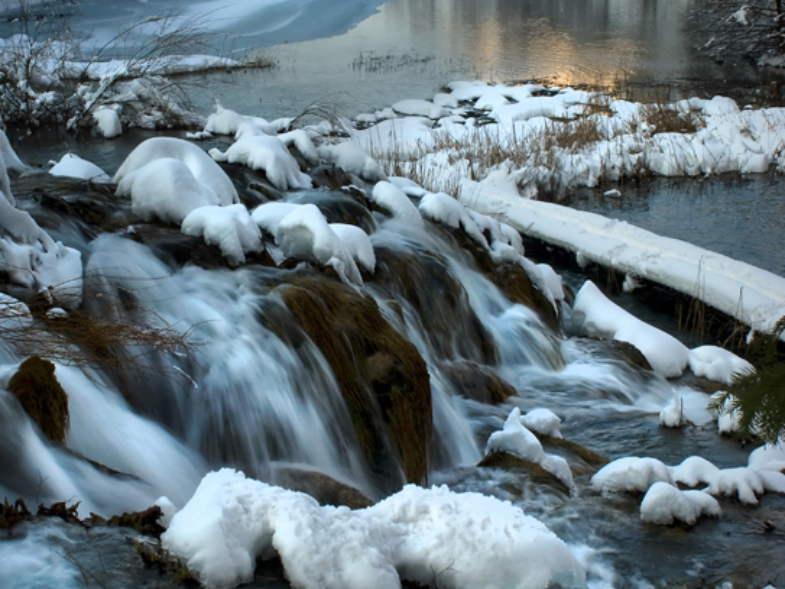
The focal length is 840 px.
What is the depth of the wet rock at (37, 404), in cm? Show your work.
Endpoints: (12, 375), (65, 439)
Actual span: about 36.3 cm
Span in the image = sqrt((65 - 12)^2 + (439 - 375)^2) = 83 px
Distance = focal length * actual span / span in the image = 840 * 36.3 / 83 = 367.4 cm
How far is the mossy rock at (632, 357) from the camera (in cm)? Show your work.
Endpoints: (614, 339), (652, 371)
Actual span: about 45.1 cm
Span in the image = sqrt((652 - 614)^2 + (371 - 339)^2) = 50 px
Distance = focal length * actual span / span in the image = 840 * 45.1 / 50 = 757.7 cm
